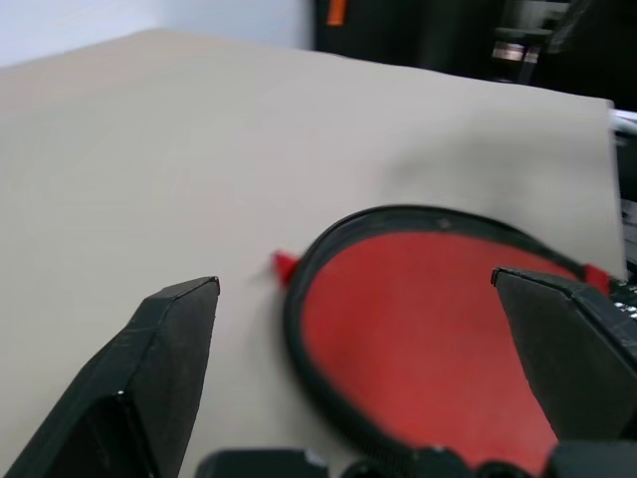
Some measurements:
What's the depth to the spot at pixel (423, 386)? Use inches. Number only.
6.6
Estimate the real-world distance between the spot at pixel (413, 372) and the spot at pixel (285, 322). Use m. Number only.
0.065
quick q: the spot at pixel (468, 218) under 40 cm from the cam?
yes
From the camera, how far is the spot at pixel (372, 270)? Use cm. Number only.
22.3
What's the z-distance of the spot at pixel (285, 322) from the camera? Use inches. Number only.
7.6
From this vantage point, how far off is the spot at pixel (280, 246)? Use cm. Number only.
25.1
